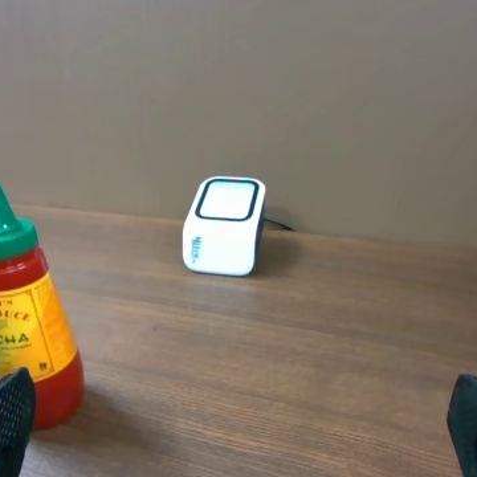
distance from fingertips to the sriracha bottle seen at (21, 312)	23.1 cm
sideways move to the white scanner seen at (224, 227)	2.4 cm to the left
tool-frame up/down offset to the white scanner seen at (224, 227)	13.1 cm down
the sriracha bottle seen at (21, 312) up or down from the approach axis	down
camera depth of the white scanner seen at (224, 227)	51.3 cm
